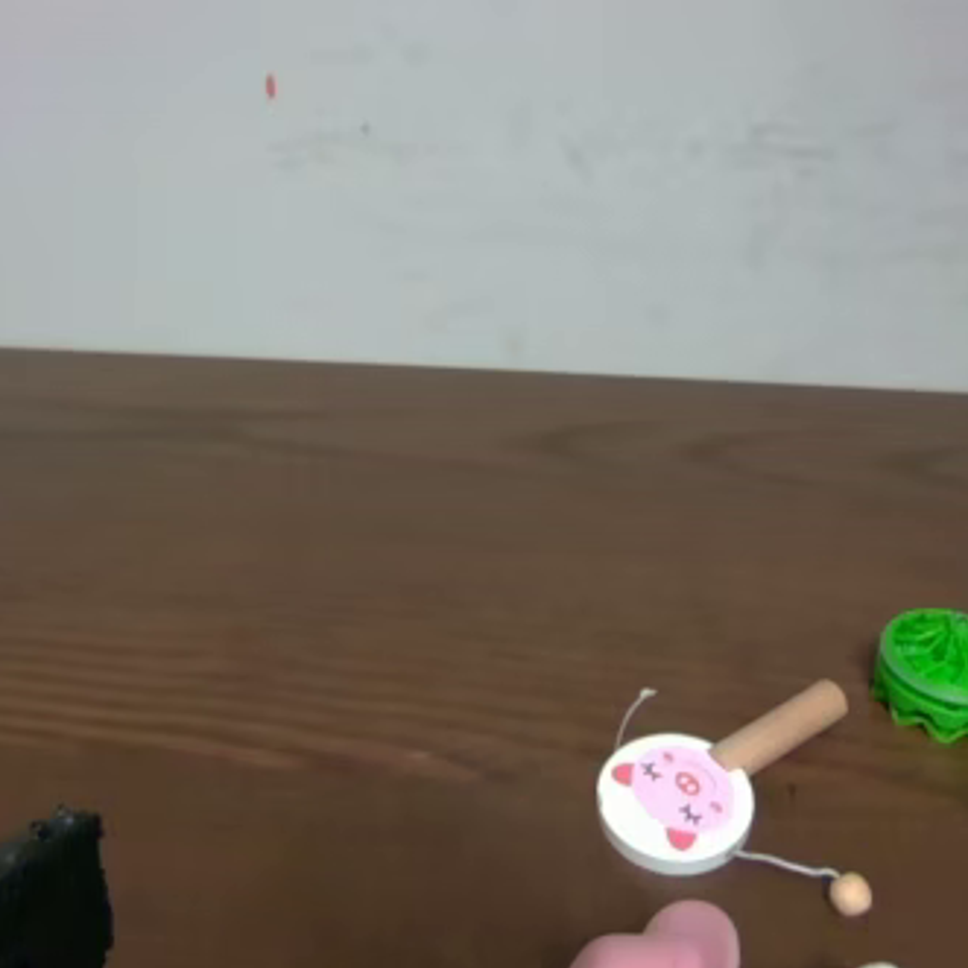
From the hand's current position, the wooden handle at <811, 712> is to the right.
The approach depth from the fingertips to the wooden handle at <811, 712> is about 20 centimetres.
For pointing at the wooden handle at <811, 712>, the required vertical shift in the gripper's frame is down.
